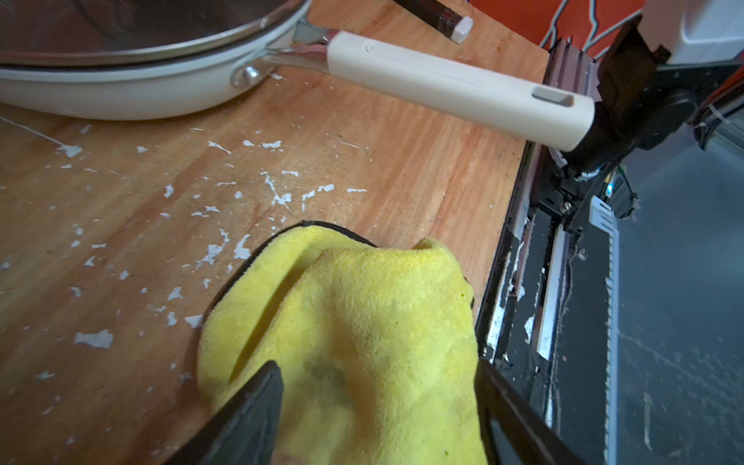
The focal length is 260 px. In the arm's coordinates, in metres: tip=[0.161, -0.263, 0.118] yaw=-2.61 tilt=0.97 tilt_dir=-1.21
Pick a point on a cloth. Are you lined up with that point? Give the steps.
Cloth: pixel (357, 314)
Spot straight below the gripper: (352, 371)
Error right in the picture: about 0.001 m
Error up in the picture: about 0.027 m
Picture right, in the arm's axes = (cos(yaw), sin(yaw)) = (cos(-2.61), sin(-2.61)) = (-0.862, -0.507)
Picture up, in the arm's axes = (-sin(yaw), cos(yaw)) = (0.507, -0.862)
Move = error right * picture right + error up * picture up = 0.001 * (-0.862, -0.507) + 0.027 * (0.507, -0.862) = (0.013, -0.024) m
Target = tip + move = (0.161, -0.263) + (0.013, -0.024) = (0.174, -0.287) m
Length of the move = sqrt(0.013^2 + (-0.024)^2) = 0.027 m
Lined up (within 0.02 m)? 0.027 >= 0.02, so no
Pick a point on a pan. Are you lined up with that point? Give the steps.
Pan: pixel (109, 59)
Spot straight below the gripper: (352, 371)
Error right in the picture: about -0.153 m
Error up in the picture: about 0.149 m
Picture right, in the arm's axes = (cos(yaw), sin(yaw)) = (cos(-2.61), sin(-2.61)) = (-0.862, -0.507)
Picture up, in the arm's axes = (-sin(yaw), cos(yaw)) = (0.507, -0.862)
Move = error right * picture right + error up * picture up = -0.153 * (-0.862, -0.507) + 0.149 * (0.507, -0.862) = (0.207, -0.051) m
Target = tip + move = (0.161, -0.263) + (0.207, -0.051) = (0.368, -0.314) m
Length of the move = sqrt(0.207^2 + (-0.051)^2) = 0.213 m
Lined up (within 0.02 m)? 0.213 >= 0.02, so no
